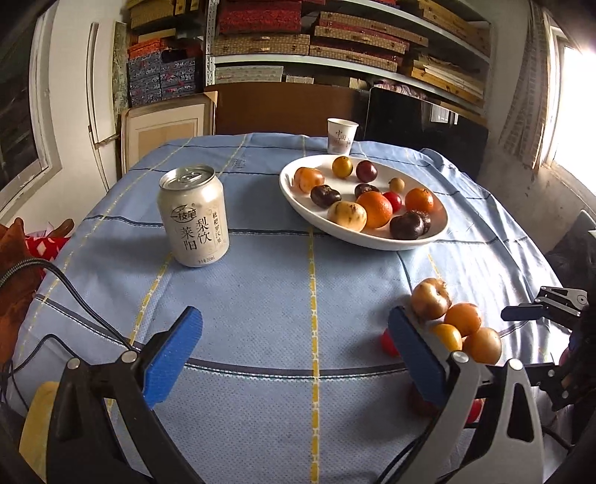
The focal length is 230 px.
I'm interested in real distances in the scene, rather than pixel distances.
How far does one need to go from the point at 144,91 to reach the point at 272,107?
0.893m

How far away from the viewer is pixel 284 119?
1157 millimetres

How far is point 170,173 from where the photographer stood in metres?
0.188

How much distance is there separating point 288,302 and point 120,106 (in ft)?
5.438

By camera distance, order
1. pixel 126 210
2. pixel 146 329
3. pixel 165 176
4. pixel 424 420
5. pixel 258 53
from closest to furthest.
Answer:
pixel 424 420 < pixel 146 329 < pixel 165 176 < pixel 126 210 < pixel 258 53

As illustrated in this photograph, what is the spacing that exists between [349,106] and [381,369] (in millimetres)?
1333

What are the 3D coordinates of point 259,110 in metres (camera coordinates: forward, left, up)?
(1.120, 0.201, 0.759)

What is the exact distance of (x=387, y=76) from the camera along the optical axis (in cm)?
101.7

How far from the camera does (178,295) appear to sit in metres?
0.194

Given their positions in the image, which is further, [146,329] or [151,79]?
[151,79]

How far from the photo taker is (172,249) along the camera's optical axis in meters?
0.210

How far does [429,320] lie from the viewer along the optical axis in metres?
0.181

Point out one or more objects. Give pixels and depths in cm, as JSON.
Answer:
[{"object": "paper cup", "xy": [341, 135], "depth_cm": 46.7}, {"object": "drink can", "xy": [194, 216], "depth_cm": 18.1}]

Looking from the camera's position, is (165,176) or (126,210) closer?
(165,176)

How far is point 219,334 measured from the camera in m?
0.171

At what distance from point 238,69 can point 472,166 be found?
1.673m

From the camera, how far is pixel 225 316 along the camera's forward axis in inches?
7.28

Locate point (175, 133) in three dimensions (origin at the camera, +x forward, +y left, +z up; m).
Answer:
(1.075, 0.688, 0.649)
